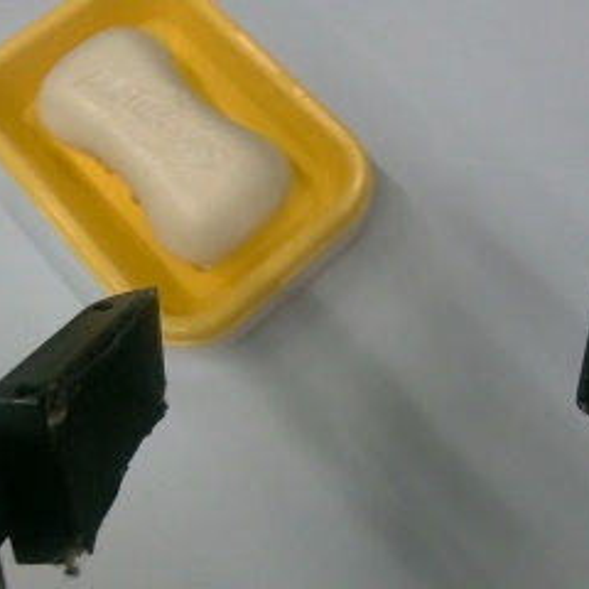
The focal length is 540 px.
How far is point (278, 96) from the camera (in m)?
0.187
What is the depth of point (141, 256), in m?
0.188
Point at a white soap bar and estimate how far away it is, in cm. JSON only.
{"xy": [204, 173], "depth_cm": 16.7}
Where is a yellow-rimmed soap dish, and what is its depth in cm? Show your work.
Location: (256, 92)
Edges: (64, 236), (268, 59)
Size in pixels = √((268 − 64)² + (236 − 59)²) = 270 px
True size ≈ 9.1 cm
Depth = focal length × true size / size in pixels = 540 × 9.1 / 270 = 18.2 cm
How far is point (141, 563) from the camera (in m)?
0.177
